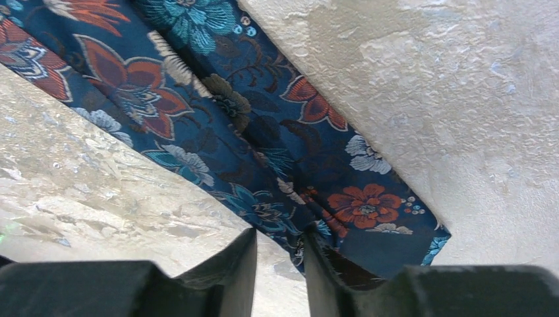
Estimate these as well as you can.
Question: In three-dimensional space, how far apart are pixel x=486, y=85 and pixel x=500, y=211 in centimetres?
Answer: Approximately 7.2 cm

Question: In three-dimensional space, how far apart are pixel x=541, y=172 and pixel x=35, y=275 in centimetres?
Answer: Approximately 16.3 cm

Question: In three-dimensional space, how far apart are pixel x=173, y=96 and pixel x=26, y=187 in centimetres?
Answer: Approximately 11.8 cm

